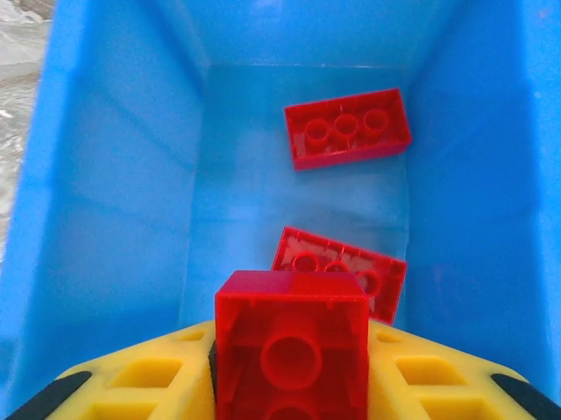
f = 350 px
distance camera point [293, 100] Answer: approximately 21 centimetres
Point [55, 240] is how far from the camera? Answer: approximately 10 centimetres
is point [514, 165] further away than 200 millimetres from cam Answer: nope
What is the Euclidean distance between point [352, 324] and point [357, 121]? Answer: approximately 14 centimetres
